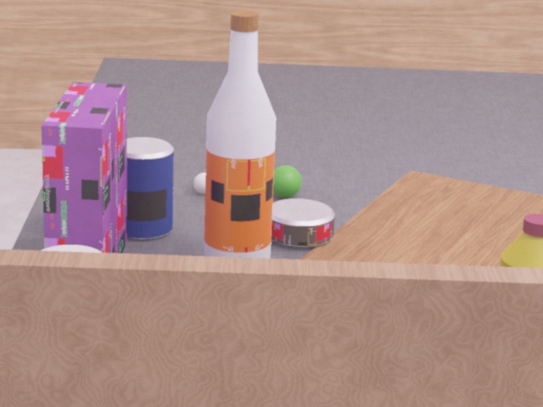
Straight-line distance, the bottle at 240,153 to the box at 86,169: 0.17 metres.
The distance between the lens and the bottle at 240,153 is 1.41 metres.
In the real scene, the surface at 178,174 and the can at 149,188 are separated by 0.26 metres, point to point.
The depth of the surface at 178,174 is 1.80 metres.
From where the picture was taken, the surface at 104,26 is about 4.33 metres away.
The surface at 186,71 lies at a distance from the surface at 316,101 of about 0.28 metres.
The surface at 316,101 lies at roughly 2.17 metres from the camera.
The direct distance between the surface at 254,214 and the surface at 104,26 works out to 3.01 metres.
